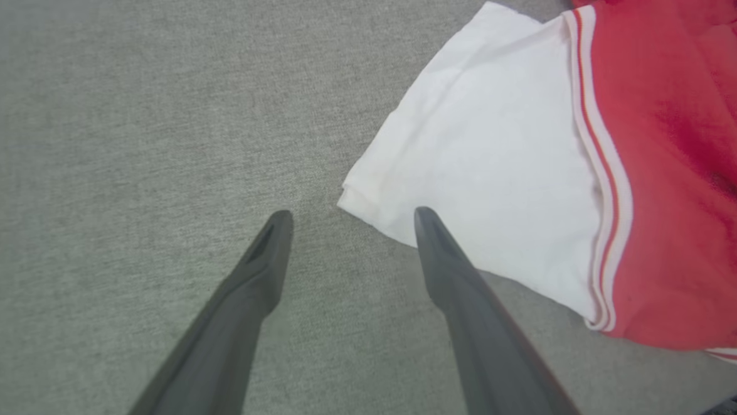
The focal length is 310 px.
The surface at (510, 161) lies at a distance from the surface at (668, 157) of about 8 centimetres.
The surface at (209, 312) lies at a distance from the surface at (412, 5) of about 18 centimetres.
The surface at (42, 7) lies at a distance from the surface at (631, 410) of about 37 centimetres.
